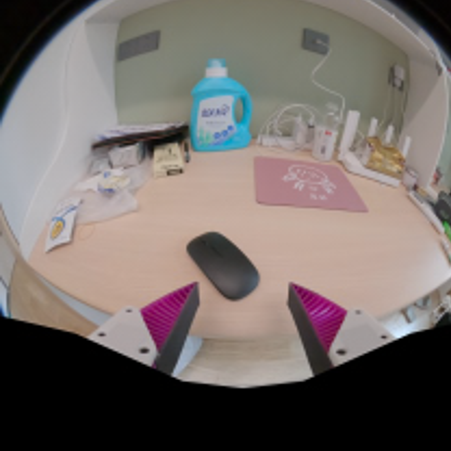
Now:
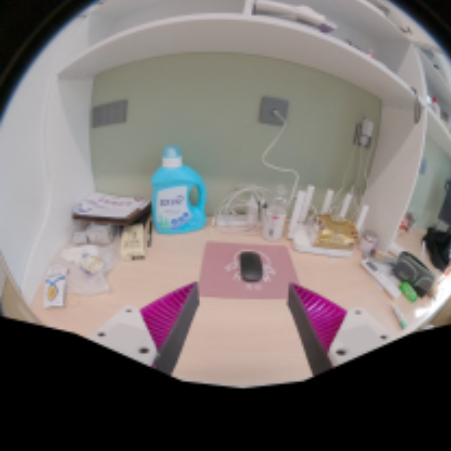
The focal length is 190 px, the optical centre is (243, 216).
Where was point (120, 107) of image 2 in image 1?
[151, 38]
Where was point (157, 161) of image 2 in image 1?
[194, 81]
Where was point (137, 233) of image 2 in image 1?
[173, 149]
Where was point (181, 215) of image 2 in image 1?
[225, 128]
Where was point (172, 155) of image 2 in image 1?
[216, 65]
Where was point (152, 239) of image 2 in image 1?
[190, 156]
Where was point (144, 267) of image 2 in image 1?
[182, 181]
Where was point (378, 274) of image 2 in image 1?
[424, 207]
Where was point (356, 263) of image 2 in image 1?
[403, 194]
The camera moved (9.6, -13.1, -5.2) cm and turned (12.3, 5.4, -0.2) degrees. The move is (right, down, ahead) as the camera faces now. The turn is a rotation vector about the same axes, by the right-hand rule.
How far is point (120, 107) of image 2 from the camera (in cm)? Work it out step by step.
Match in image 1: (151, 38)
Lens distortion: too large to triangulate
Estimated depth ≈ 47.7 cm
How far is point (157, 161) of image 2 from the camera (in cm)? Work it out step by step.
Match in image 1: (194, 81)
Lens distortion: too large to triangulate
Estimated depth ≈ 60.3 cm
